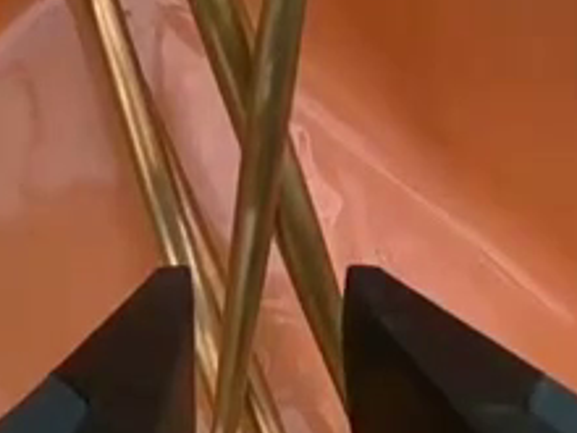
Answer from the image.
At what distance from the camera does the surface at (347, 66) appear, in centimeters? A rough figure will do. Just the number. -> 18
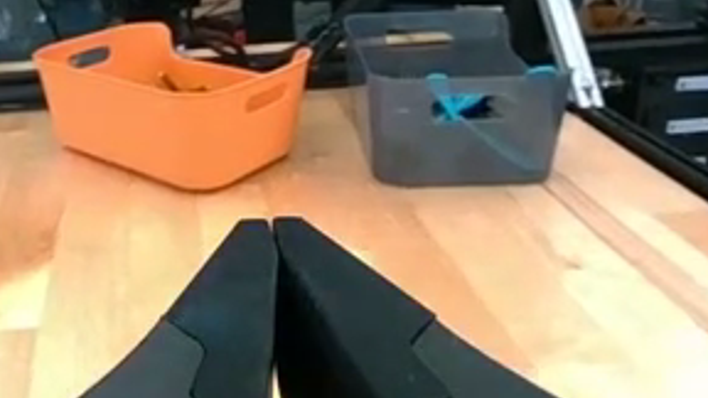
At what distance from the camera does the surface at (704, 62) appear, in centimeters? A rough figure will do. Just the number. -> 84
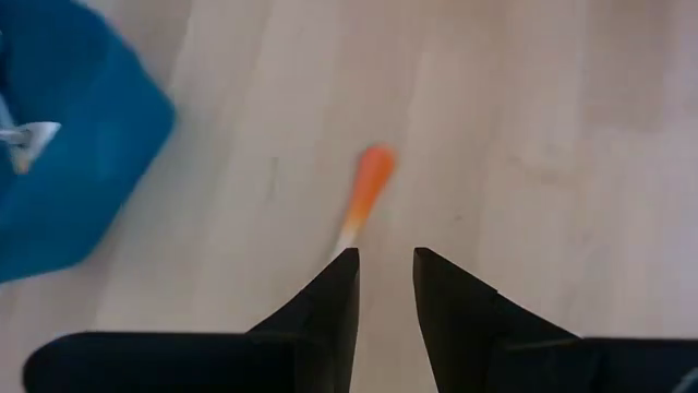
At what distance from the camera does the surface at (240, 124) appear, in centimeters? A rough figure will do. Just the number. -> 20
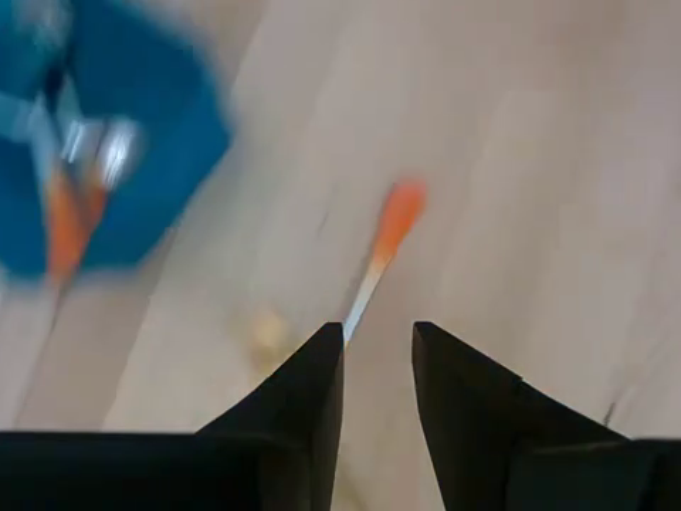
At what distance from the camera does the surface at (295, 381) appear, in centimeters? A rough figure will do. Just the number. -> 7
